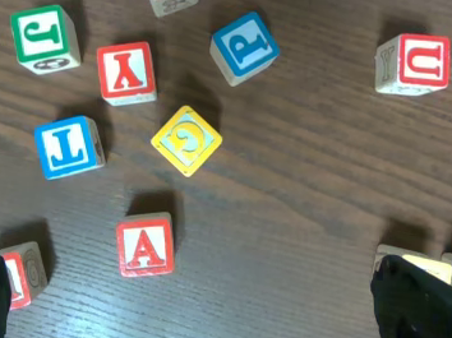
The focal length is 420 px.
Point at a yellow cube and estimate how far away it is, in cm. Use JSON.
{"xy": [185, 142], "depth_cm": 23.4}
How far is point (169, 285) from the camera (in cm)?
25.8
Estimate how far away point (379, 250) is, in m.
0.26
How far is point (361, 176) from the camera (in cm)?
26.5
